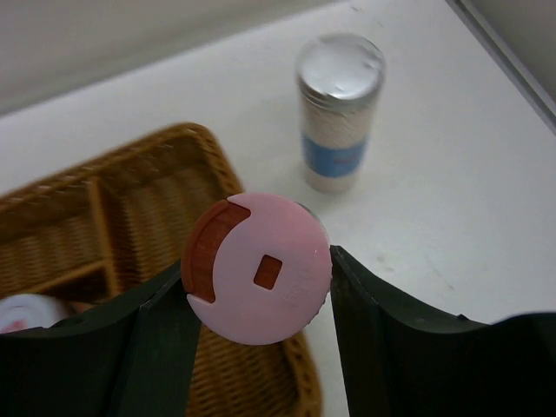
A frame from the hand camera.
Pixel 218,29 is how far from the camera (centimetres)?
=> 47.7 centimetres
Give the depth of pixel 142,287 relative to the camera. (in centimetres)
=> 9.9 centimetres
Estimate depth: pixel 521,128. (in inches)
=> 14.4 inches
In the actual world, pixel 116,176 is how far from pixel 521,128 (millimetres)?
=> 430 millimetres
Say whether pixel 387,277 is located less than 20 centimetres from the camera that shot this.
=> no
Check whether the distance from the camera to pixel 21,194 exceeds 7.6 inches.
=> yes
